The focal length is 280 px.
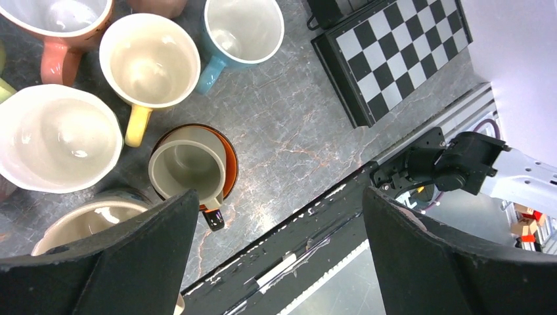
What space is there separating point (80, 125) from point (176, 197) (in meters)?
0.245

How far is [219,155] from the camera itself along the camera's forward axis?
253mm

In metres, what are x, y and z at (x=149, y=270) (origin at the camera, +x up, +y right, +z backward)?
(-0.037, -0.044, -0.094)

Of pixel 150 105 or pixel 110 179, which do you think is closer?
pixel 150 105

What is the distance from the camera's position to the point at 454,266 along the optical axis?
69mm

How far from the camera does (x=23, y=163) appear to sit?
0.208 m

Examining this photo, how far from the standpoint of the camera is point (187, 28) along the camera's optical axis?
1.157 feet

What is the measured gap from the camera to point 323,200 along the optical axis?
45.8cm

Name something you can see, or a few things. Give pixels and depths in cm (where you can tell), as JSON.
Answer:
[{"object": "blue cup", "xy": [244, 29], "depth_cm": 34.0}, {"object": "grey-olive cup", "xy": [187, 167], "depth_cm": 28.1}, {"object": "yellow cup", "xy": [150, 60], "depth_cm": 32.4}, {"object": "cream cup", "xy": [56, 138]}, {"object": "orange cup", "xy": [228, 164]}, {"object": "pink cup", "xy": [59, 20], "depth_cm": 29.2}]

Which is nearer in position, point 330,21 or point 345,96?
point 330,21

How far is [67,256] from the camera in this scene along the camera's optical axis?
0.214 ft

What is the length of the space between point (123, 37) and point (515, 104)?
761 mm

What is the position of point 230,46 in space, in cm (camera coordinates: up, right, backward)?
(14.9, -7.0, -37.7)

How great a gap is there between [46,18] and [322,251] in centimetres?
45.8

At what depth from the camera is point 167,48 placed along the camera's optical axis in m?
0.281

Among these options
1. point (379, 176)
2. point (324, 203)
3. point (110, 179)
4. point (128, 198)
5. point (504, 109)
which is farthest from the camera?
point (504, 109)

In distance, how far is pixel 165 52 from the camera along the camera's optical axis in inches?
11.55

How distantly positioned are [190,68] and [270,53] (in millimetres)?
82
